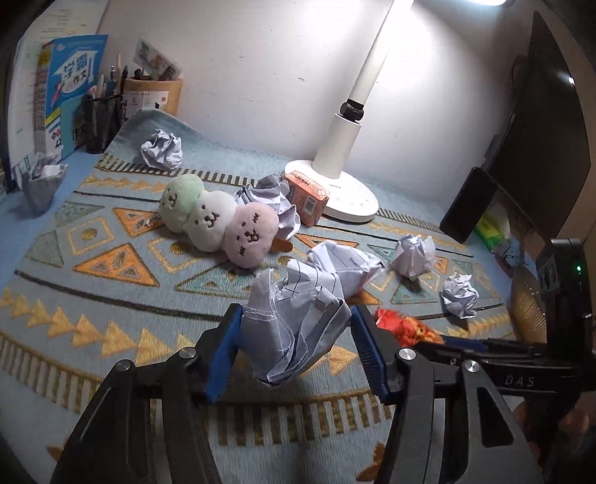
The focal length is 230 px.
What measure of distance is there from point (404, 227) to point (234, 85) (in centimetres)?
36.2

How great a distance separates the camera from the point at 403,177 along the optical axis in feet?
1.50

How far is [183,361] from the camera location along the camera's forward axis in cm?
6.6

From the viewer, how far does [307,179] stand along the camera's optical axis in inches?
10.03

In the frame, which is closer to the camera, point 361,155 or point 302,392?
point 302,392

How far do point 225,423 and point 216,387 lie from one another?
0.06m

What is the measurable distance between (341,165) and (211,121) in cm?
22.6

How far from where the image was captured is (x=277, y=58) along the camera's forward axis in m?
0.28

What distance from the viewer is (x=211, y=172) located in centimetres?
28.9

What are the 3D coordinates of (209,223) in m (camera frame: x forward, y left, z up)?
(0.171, 0.069, 0.014)

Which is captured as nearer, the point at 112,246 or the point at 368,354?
the point at 368,354

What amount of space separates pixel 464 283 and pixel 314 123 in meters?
0.34

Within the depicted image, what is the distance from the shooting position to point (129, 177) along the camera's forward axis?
225 millimetres

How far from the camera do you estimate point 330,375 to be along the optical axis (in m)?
0.14

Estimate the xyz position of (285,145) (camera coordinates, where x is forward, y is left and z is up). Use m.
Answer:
(0.383, 0.022, 0.170)

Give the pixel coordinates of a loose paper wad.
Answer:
(295, 329)

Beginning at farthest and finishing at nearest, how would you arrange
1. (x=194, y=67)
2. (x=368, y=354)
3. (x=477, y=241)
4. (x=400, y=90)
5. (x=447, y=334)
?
(x=477, y=241) > (x=400, y=90) > (x=194, y=67) > (x=447, y=334) > (x=368, y=354)

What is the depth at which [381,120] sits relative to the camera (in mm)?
370
